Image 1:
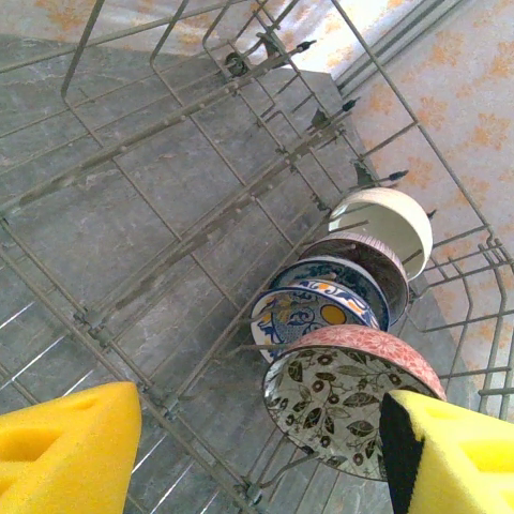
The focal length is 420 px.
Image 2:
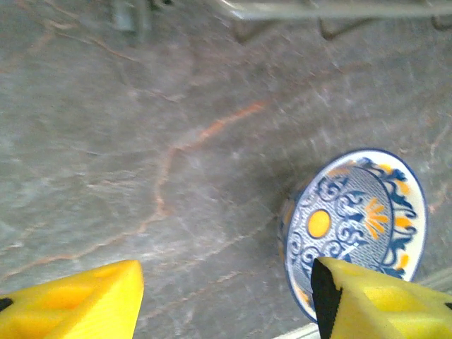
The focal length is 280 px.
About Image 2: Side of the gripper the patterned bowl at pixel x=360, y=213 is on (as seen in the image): right
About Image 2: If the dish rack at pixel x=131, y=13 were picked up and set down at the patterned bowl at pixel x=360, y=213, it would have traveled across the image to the right.
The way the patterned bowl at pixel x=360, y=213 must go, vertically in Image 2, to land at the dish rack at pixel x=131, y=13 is up.
